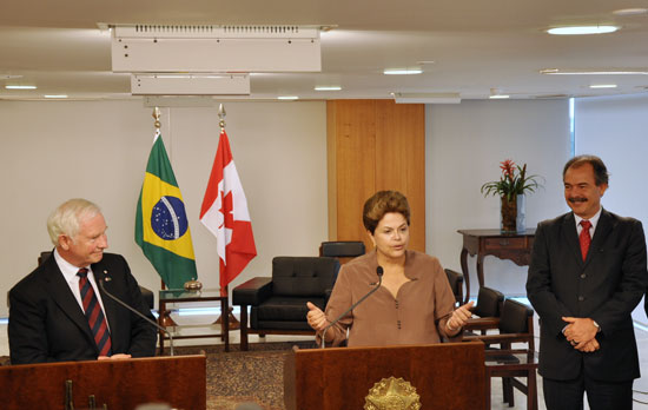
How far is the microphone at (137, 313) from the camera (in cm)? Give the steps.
Edge pixels: (101, 279), (174, 347)
True size parallel to the image plane ≈ 39.0 cm
Size in the image = √((174 - 101)² + (347 - 279)²) = 100 px
Focal length ≈ 840 px
Distance from the camera = focal length · true size / size in the image = 840 · 39.0 / 100 = 327.6 cm
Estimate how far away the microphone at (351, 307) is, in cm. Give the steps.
Edge pixels: (383, 271), (320, 344)
True size parallel to the image plane ≈ 36.1 cm
Size in the image = √((383 - 320)² + (344 - 271)²) = 96 px
Distance from the camera = focal length · true size / size in the image = 840 · 36.1 / 96 = 315.9 cm
